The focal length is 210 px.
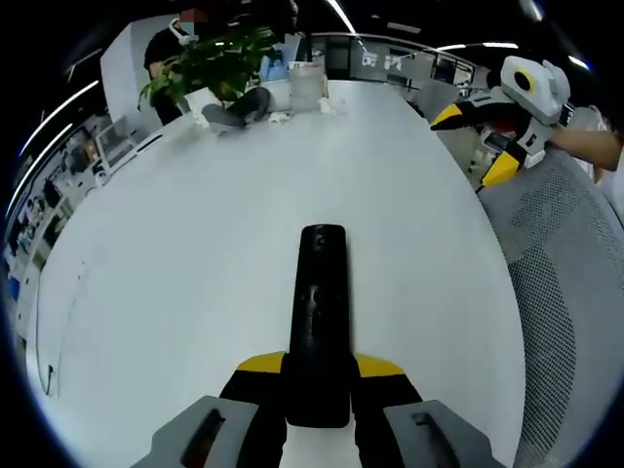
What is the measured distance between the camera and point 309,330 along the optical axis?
0.112 m

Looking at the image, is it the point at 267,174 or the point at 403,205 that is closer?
the point at 403,205

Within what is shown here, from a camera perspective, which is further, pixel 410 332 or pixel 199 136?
pixel 199 136

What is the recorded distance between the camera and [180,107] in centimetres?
74.5

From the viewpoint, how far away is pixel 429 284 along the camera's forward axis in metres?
0.156

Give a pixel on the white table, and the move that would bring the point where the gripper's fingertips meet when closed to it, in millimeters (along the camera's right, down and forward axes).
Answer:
[175, 263], offset (-147, -38, 46)

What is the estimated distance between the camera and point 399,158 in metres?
0.282

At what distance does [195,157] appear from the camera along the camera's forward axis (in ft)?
1.044

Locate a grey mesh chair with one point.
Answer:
[565, 273]

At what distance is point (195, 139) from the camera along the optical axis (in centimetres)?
39.2

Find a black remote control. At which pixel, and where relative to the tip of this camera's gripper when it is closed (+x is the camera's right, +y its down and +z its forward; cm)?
(320,302), offset (0.0, -2.0, -0.4)

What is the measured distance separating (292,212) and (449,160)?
302 millimetres

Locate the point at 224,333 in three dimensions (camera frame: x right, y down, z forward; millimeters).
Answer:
(-74, 62, 133)

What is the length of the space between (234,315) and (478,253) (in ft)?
0.779

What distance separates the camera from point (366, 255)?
17.4 centimetres

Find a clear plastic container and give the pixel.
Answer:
(305, 86)

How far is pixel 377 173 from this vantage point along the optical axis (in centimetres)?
25.4

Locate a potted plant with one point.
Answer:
(210,63)

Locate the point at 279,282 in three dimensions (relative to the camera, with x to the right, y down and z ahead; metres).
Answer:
(-0.035, 0.024, 0.160)

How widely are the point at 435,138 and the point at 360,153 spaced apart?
22.5 centimetres

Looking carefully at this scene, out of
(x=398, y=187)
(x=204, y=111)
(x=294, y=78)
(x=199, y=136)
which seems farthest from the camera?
(x=199, y=136)

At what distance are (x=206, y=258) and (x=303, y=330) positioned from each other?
124 mm
